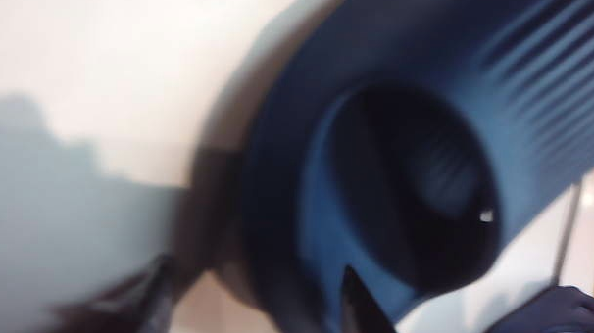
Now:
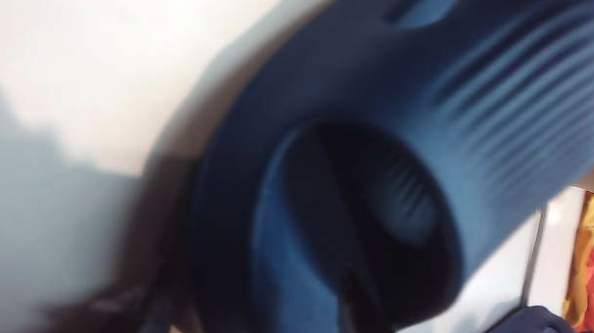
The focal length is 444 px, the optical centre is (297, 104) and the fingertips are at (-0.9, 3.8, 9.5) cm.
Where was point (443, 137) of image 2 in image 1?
[490, 99]
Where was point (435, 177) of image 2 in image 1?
[481, 140]
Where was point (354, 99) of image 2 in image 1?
[401, 62]
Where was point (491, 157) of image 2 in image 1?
[537, 121]
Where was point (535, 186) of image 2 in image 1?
[578, 153]
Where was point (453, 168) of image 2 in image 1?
[499, 131]
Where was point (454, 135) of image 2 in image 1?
[501, 98]
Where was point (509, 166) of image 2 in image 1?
[553, 131]
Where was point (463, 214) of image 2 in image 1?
[506, 177]
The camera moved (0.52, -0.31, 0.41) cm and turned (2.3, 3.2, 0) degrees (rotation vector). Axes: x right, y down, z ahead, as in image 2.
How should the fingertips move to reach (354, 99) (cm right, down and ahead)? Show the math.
In image 1: (401, 62)
Lens distortion: small
Without the rotation = (401, 62) rotated by (-2.3, -3.2, 0) degrees = (375, 80)
Disparity in x = 375 - 354 = 21 px
Pixels from centre = 375 - 297 = 78 px
Depth = (focal length · move right - pixels from centre · move ahead) / disparity = (444 · 0.52 - 78 · 0.41) / 21 = (230.88 - 31.98) / 21 = 198.9 / 21 = 9.5 cm
Right of the camera = (x - centre x) · depth / focal length = (354 - 297) · 9.5 / 444 = 1.2 cm
Down from the camera = (y - centre y) · depth / focal length = (99 - 104) · 9.5 / 444 = -0.1 cm
From the fingertips = (right, down, depth) - fingertips = (1.2, -0.1, 9.5) - (-0.9, 3.8, 9.5) = (2.1, -3.9, 0.0) cm
Between the fingers? no
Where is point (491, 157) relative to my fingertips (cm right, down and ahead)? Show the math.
In image 1: (537, 121)
Lens distortion: small, but the parallax is too slight for a reliable depth
Depth by eye ≈ 11.5 cm
Right of the camera = (x - centre x) · depth / focal length = (491 - 297) · 11.5 / 444 = 5.0 cm
Down from the camera = (y - centre y) · depth / focal length = (157 - 104) · 11.5 / 444 = 1.4 cm
From the fingertips = (right, down, depth) - fingertips = (5.0, 1.4, 11.5) - (-0.9, 3.8, 9.5) = (5.9, -2.4, 2.0) cm
Between the fingers? no
